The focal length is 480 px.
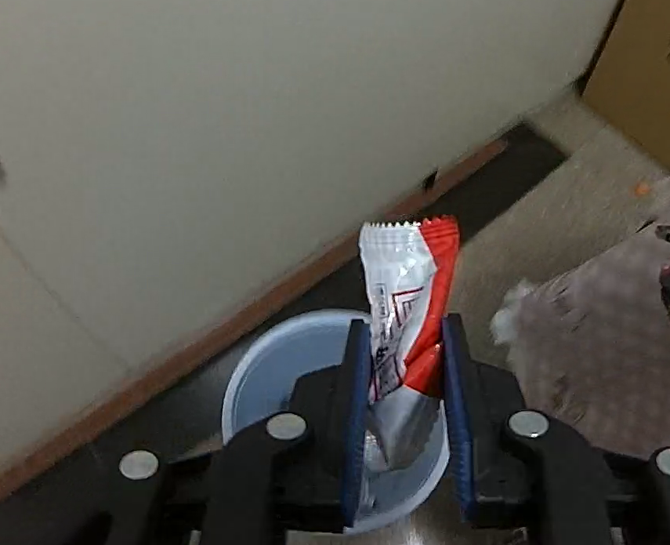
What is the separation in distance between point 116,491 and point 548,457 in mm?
75

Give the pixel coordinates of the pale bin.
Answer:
[272,378]

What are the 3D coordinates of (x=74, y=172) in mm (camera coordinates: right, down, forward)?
(-244, -82, 392)

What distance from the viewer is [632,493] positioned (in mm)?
64

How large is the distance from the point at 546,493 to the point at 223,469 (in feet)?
0.171

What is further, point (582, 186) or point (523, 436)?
point (582, 186)

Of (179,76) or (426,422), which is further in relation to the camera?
(179,76)

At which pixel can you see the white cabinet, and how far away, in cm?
(210, 0), 35.1 cm

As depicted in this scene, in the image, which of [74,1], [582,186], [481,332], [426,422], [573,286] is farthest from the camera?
[582,186]

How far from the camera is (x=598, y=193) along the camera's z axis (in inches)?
39.32

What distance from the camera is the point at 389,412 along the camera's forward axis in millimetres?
120

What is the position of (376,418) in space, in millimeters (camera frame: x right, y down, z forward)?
(10, 38, 121)

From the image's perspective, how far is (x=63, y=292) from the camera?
0.491 m

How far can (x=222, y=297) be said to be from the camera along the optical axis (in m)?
0.753

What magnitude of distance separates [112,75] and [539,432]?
0.397 metres

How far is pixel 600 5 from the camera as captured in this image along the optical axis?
850 mm

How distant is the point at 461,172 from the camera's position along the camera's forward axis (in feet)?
3.327

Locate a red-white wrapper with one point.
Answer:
(410, 299)

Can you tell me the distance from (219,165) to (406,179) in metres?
0.447

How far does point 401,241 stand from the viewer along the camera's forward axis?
13.9 cm
